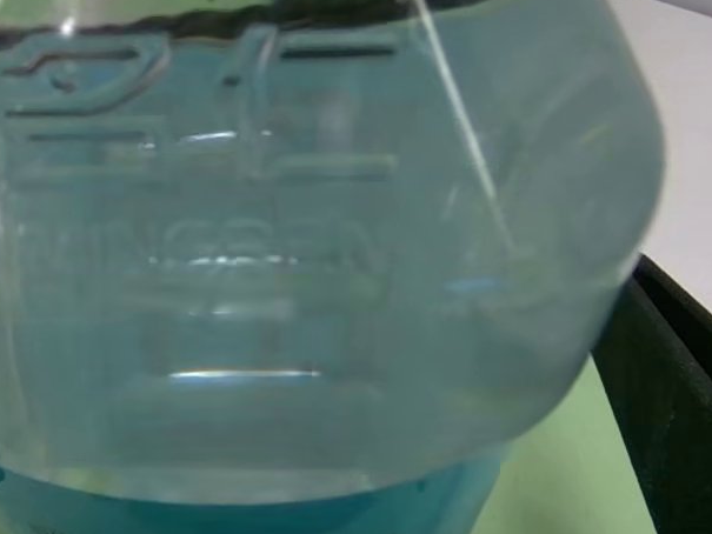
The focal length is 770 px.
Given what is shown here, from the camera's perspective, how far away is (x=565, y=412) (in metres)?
0.179

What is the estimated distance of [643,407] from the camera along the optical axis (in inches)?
4.08

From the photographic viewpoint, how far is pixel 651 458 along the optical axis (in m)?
0.102

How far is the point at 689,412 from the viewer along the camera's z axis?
94mm

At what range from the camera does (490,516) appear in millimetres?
170

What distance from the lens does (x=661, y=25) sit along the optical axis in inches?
12.84

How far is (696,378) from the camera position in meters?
0.094

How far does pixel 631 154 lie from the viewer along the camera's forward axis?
251 mm

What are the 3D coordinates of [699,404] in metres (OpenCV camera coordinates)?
(0.037, 0.015, 0.092)

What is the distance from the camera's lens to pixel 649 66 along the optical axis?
0.305 meters
